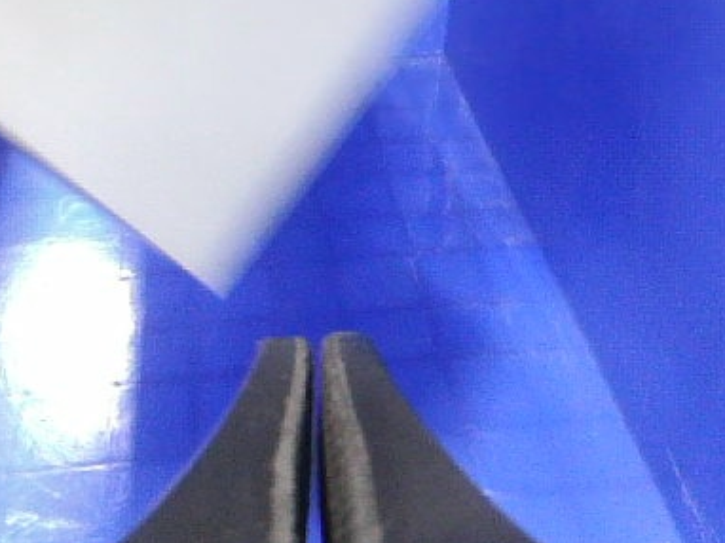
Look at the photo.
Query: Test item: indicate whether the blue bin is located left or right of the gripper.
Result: right
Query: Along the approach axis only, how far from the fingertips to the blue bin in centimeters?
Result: 21.0
